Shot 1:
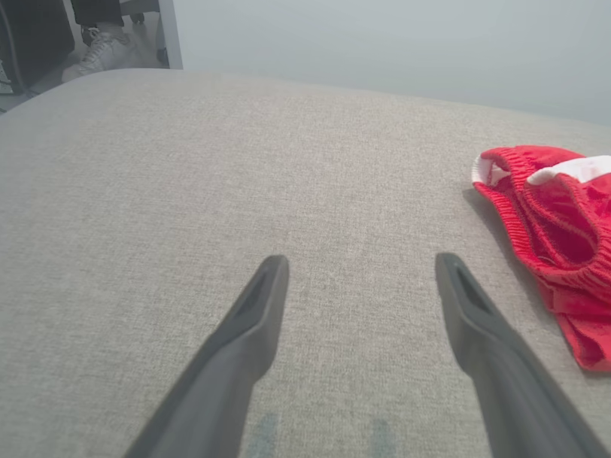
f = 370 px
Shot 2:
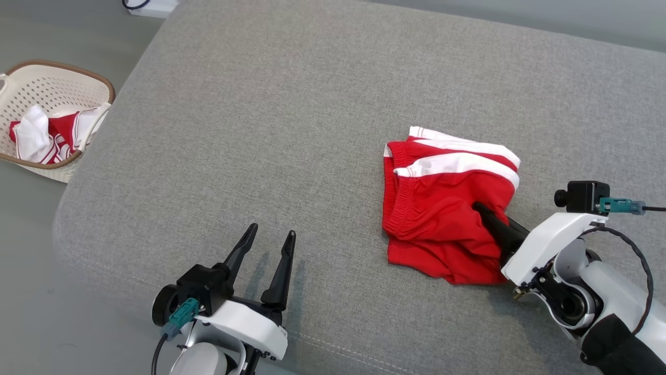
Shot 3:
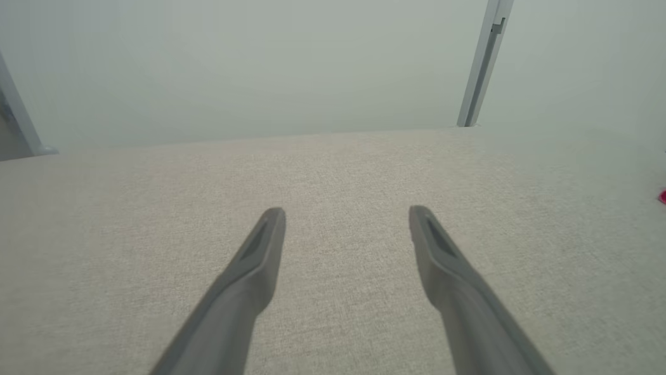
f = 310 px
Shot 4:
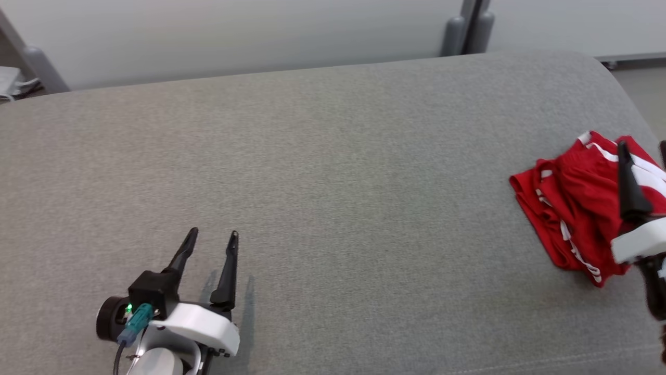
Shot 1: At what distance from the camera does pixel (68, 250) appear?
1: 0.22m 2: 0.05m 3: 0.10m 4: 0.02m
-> 1
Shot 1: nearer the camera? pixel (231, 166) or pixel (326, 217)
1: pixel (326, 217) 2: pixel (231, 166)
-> 1
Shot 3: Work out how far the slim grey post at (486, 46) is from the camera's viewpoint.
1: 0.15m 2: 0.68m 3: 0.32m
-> 2
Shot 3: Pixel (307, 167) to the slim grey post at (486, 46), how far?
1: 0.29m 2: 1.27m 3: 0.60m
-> 3
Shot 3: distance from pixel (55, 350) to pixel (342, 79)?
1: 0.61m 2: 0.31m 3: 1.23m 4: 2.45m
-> 1
